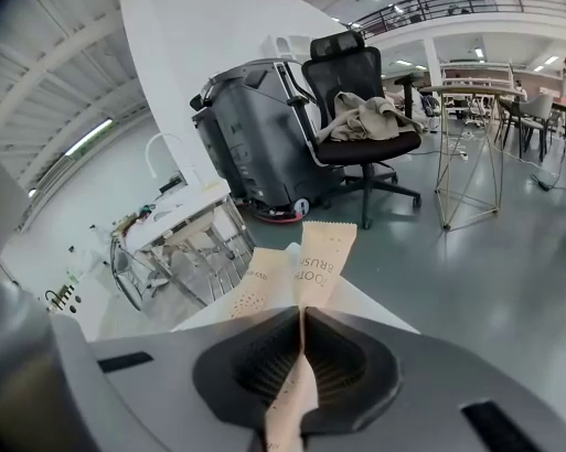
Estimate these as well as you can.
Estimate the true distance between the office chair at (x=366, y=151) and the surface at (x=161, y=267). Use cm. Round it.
About 107cm.

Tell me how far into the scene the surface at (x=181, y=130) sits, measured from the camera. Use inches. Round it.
About 42in.

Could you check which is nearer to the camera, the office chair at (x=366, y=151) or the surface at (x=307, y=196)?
The office chair at (x=366, y=151).

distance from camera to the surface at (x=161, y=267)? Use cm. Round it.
About 67cm.

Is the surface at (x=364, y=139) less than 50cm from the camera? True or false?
False.

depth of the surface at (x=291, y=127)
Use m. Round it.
About 0.96m.

